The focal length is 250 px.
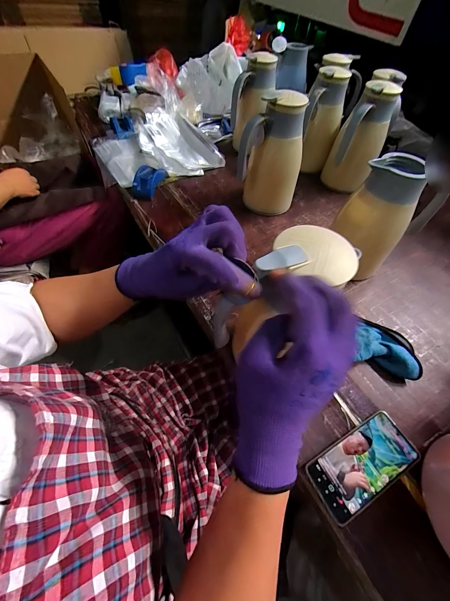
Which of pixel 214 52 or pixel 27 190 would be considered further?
pixel 214 52

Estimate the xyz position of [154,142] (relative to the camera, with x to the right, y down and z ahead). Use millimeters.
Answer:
(-252, -559, 877)

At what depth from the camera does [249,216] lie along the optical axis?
699 millimetres

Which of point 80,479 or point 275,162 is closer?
point 80,479

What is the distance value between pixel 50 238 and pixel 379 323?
974 mm

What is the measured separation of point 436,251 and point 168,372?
29.15 inches

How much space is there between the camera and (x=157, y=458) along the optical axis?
370mm

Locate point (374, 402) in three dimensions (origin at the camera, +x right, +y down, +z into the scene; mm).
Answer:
(256, 175, 423)

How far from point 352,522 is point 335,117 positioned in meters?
0.92

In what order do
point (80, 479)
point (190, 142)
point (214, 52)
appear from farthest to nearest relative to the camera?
point (214, 52) > point (190, 142) > point (80, 479)

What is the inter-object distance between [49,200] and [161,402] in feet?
2.53

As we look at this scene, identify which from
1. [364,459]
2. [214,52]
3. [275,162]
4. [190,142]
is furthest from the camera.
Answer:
[214,52]

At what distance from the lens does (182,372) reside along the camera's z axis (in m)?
0.53

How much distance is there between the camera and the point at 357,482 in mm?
349

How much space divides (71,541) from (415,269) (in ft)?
2.51

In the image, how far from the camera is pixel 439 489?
0.33m

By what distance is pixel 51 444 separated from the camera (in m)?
0.19

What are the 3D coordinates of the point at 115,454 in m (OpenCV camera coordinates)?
(-0.121, 0.171, 0.274)

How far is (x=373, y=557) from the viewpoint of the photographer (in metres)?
0.32

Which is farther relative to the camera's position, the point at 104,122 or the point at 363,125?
the point at 104,122

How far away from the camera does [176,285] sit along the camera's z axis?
250 mm

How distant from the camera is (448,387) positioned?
443 millimetres

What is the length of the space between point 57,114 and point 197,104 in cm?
98.3
